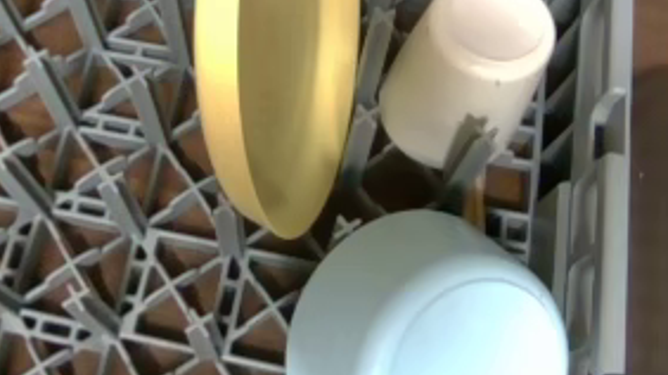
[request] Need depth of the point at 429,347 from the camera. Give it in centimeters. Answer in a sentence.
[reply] Looking through the camera, the point at 429,347 is about 29.9 cm away.
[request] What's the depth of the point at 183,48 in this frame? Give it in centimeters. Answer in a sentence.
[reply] The picture puts the point at 183,48 at a depth of 43.3 cm.
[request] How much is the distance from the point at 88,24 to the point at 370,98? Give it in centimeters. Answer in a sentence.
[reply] The vector from the point at 88,24 to the point at 370,98 has a length of 16.6 cm.
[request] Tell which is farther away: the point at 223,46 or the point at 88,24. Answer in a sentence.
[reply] Comparing how far the point at 223,46 and the point at 88,24 are from the camera, the farther is the point at 88,24.
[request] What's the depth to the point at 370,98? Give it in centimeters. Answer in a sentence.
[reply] The estimated depth of the point at 370,98 from the camera is 42.8 cm.
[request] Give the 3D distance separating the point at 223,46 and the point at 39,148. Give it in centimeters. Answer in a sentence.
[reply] The segment joining the point at 223,46 and the point at 39,148 has a length of 20.1 cm.
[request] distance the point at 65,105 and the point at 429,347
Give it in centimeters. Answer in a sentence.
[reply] The actual distance between the point at 65,105 and the point at 429,347 is close to 23.5 cm.
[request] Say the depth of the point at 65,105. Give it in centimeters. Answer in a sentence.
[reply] Relative to the camera, the point at 65,105 sits at a depth of 40.5 cm.
